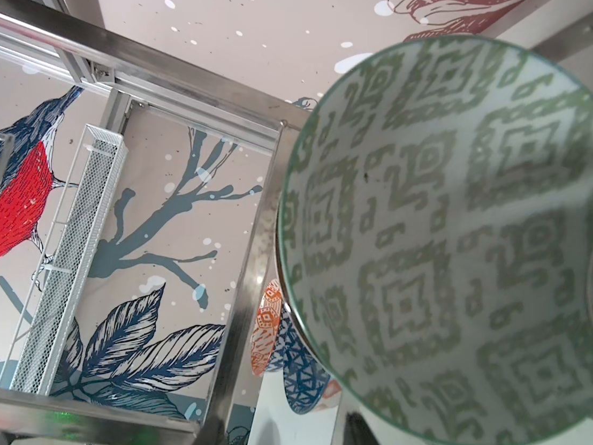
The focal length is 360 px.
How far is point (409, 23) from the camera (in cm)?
35.4
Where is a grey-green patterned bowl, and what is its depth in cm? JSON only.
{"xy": [464, 166], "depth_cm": 15.1}
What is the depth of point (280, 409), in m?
0.497
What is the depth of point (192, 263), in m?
0.655
